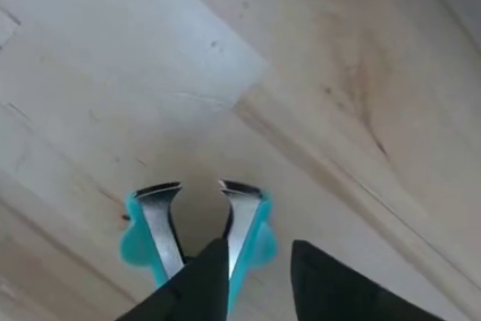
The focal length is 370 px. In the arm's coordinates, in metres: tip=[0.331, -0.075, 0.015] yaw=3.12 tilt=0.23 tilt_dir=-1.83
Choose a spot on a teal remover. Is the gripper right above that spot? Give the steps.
Teal remover: pixel (160, 229)
Where the gripper would land: (258, 246)
Gap right in the image ≈ -0.031 m
Gap up in the image ≈ 0.005 m
Image right, in the arm's axes = (cos(yaw), sin(yaw)) = (cos(3.12), sin(3.12)) = (-1.000, 0.022)
Image up, in the arm's axes = (-sin(yaw), cos(yaw)) = (-0.022, -1.000)
Move = gap right × image right + gap up × image up = -0.031 × (-1.000, 0.022) + 0.005 × (-0.022, -1.000) = (0.031, -0.006) m
Target = tip + move = (0.331, -0.075) + (0.031, -0.006) = (0.362, -0.081) m
Distance to move = √(0.031² + (-0.006)²) = 0.032 m
Lined up (within 0.02 m)? 0.032 ≥ 0.02, so no
